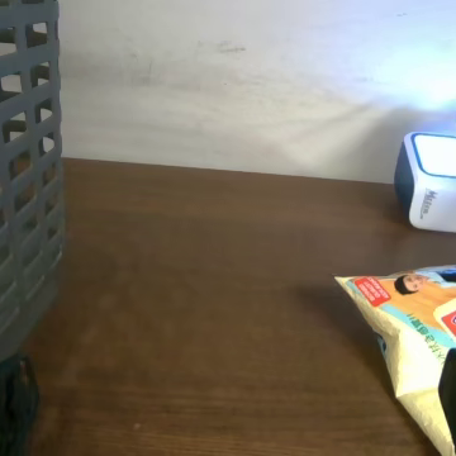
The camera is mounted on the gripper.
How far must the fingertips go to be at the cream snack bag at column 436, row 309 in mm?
261 mm
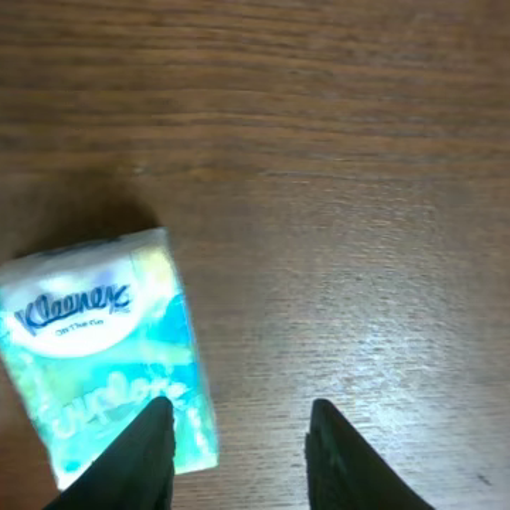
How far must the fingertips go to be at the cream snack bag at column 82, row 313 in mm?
52 mm
